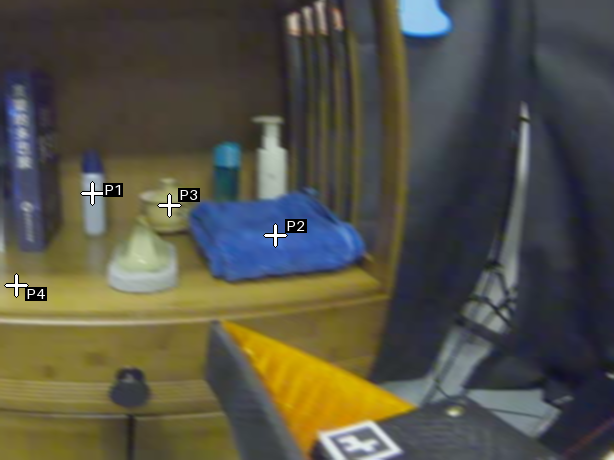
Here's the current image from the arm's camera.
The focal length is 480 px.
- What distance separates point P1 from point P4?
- 21 cm
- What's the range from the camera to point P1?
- I'd estimate 60 cm.
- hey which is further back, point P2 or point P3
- Point P3 is the farther one.
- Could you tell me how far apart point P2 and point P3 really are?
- Around 19 cm.
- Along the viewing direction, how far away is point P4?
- Roughly 44 cm.
